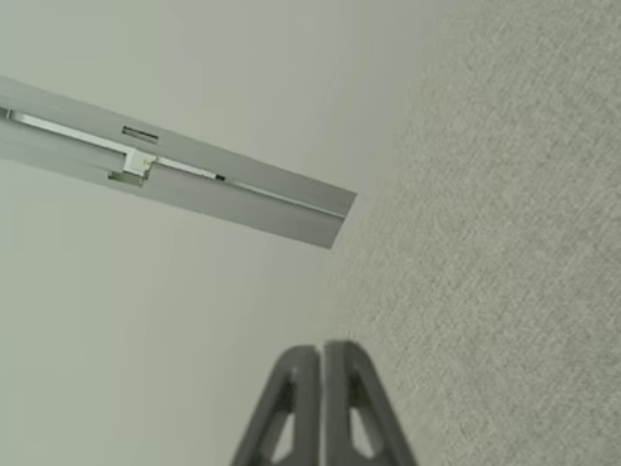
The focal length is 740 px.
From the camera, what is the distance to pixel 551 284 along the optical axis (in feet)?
0.76

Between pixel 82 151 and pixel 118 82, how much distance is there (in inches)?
3.23

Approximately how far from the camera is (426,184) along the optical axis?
34.4 centimetres

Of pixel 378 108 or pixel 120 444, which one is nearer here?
pixel 378 108

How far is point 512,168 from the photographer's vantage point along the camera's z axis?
27.7 centimetres

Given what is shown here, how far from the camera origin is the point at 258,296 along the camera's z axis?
0.85 metres

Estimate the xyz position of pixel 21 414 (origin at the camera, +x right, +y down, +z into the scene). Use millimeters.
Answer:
(-359, 225, 891)

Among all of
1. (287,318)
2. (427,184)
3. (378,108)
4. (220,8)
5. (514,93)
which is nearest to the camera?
(514,93)

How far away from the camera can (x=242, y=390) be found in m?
0.91

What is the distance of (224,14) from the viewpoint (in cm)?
70.6

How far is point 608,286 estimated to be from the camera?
0.21 meters

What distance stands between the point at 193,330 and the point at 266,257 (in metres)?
0.13

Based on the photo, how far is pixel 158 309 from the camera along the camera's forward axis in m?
0.85

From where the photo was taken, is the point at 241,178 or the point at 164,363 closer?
the point at 241,178

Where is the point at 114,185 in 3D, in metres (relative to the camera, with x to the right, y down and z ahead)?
(-0.204, -0.048, 0.771)

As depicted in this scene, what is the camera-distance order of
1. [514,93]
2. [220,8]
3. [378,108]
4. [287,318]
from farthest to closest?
1. [287,318]
2. [378,108]
3. [220,8]
4. [514,93]

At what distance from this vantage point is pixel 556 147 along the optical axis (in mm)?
255

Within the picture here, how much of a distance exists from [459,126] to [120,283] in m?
0.57

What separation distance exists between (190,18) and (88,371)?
1.410 feet

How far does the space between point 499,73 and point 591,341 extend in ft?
0.46

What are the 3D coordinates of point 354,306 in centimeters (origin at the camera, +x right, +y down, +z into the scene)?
(2.3, 3.9, 38.1)

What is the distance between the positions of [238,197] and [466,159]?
502 millimetres
